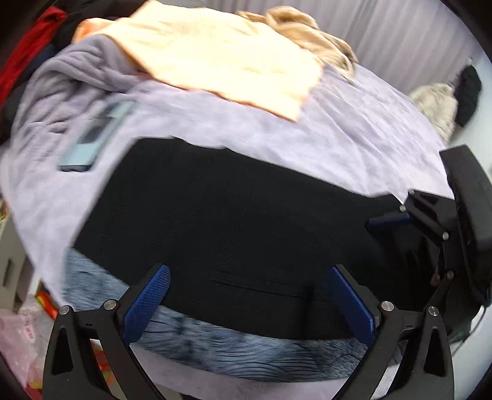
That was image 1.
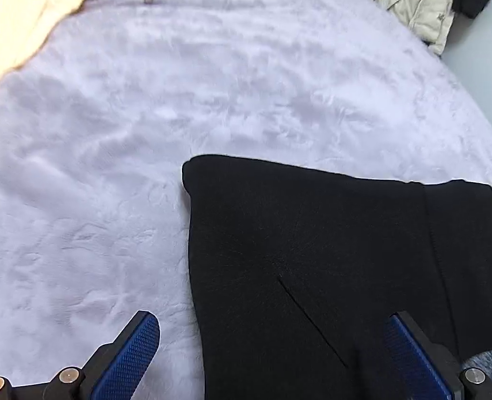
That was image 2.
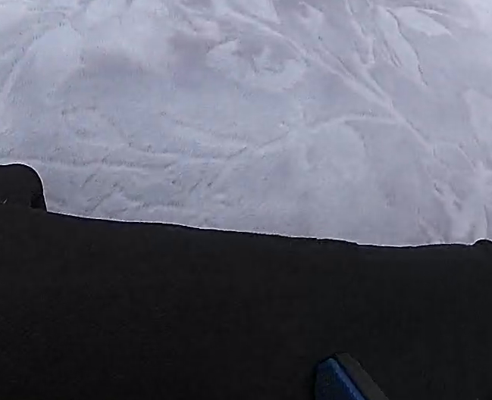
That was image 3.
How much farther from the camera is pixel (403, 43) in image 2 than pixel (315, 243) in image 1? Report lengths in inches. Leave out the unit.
23
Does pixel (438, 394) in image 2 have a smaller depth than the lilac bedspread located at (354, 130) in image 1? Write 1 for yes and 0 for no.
1
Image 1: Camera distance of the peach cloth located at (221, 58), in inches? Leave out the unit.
10
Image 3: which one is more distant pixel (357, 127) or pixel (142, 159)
pixel (357, 127)
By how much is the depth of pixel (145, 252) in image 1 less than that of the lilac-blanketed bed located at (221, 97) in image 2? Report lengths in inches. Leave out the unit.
7
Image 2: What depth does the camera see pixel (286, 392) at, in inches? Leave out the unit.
6
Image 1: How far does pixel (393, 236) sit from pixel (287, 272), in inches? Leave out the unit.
5
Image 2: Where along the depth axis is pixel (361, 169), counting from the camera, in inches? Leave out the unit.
12
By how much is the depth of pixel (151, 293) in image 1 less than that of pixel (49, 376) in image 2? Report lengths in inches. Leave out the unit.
2
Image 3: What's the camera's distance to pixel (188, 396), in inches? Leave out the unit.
4
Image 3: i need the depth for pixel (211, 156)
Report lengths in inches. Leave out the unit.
7
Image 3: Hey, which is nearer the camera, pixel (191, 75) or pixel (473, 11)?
pixel (191, 75)
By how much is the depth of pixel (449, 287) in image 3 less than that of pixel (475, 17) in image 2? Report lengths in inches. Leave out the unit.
39
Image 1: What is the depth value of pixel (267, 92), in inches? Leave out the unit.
10
